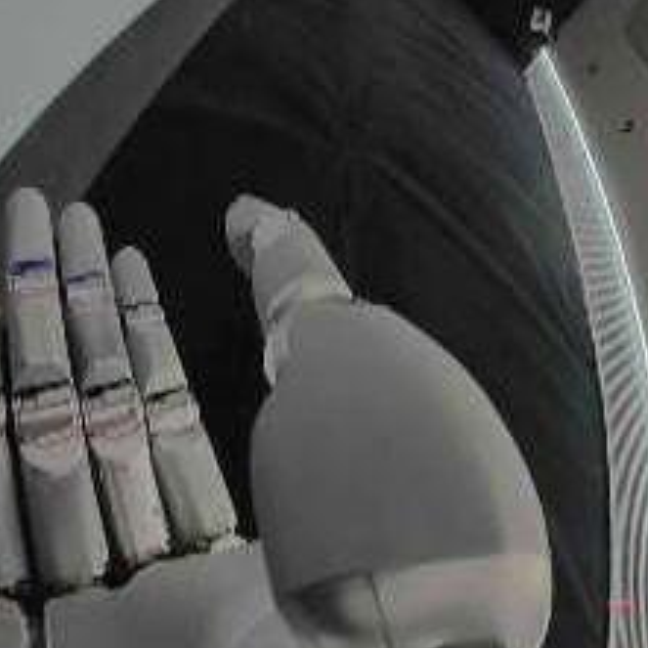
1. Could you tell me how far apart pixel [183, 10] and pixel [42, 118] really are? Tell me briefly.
It comes to 230mm.
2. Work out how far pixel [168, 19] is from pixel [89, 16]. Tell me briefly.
I'd say 182mm.
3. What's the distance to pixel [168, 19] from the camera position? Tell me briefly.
312mm, roughly.
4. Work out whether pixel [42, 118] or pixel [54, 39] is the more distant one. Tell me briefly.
Pixel [42, 118].
